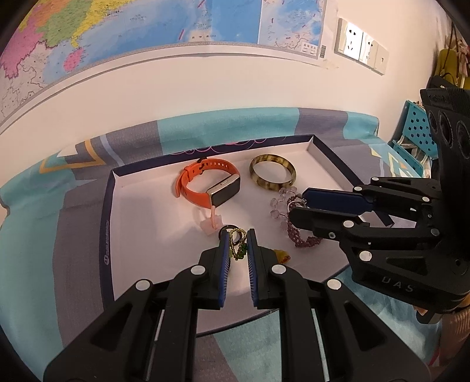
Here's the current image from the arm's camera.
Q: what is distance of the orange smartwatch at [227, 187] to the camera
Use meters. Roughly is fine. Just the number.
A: 0.18
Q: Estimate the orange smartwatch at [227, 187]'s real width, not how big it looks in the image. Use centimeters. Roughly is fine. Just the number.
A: 7
